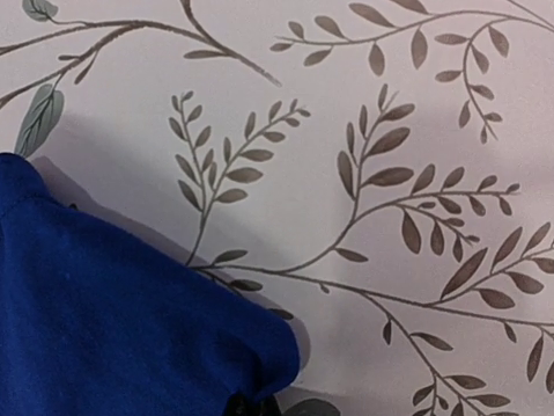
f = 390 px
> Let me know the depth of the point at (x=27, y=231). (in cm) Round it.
10
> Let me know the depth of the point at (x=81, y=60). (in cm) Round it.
10
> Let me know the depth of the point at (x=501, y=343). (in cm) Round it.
8
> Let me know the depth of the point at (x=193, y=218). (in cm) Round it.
10
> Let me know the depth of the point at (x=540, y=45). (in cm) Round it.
8
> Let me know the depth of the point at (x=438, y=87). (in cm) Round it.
8
